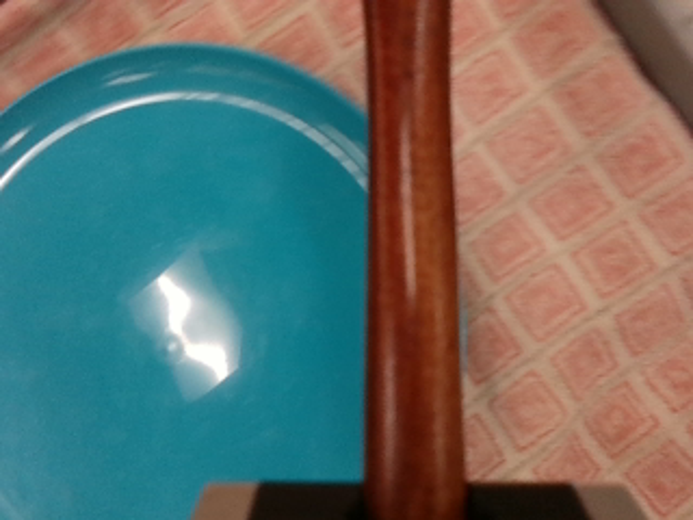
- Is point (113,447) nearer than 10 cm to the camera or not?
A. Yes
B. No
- B
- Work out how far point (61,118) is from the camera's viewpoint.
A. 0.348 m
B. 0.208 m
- B
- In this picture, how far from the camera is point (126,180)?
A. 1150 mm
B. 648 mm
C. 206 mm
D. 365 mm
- C
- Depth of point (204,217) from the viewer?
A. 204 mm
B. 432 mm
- A
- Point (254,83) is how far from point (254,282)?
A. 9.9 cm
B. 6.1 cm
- B
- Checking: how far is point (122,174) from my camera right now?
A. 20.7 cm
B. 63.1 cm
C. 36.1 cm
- A
